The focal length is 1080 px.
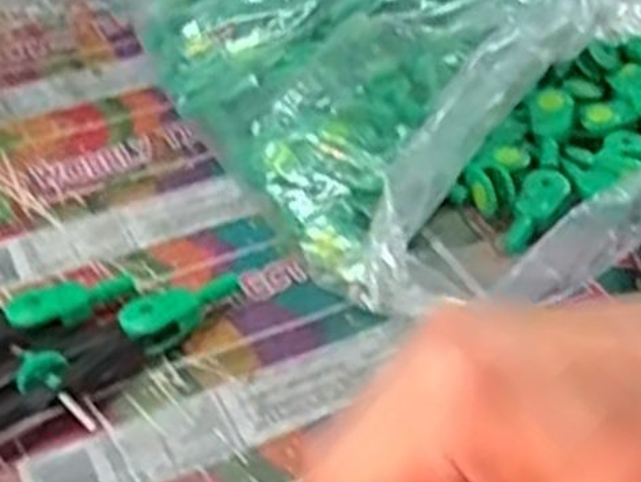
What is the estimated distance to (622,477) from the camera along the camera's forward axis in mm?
213

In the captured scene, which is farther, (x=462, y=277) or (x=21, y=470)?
(x=462, y=277)

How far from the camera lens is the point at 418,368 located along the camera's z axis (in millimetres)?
225

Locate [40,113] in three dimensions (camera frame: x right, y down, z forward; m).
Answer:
(-0.133, -0.062, 0.529)

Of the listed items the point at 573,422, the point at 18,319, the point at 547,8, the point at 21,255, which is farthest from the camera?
the point at 547,8

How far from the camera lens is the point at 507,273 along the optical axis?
0.414m

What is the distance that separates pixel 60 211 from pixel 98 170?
31mm

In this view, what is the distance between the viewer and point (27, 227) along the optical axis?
0.461m

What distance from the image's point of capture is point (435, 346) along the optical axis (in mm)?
225

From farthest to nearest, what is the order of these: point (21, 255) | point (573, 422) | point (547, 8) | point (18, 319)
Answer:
point (547, 8) > point (21, 255) > point (18, 319) > point (573, 422)

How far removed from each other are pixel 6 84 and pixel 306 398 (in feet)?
0.870

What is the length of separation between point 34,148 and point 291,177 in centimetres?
13.9

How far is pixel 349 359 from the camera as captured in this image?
1.283ft

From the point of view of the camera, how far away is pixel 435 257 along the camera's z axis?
1.419ft

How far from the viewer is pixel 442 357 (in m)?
0.222

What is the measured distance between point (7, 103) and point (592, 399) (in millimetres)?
396

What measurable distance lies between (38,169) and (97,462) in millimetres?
174

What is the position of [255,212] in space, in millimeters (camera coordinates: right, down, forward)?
(-27, -12, 457)

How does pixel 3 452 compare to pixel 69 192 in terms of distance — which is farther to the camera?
pixel 69 192

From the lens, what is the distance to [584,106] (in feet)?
1.612

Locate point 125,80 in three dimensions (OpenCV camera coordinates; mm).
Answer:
(-97, -81, 549)

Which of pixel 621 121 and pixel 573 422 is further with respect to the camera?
pixel 621 121

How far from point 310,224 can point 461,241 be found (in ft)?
0.215
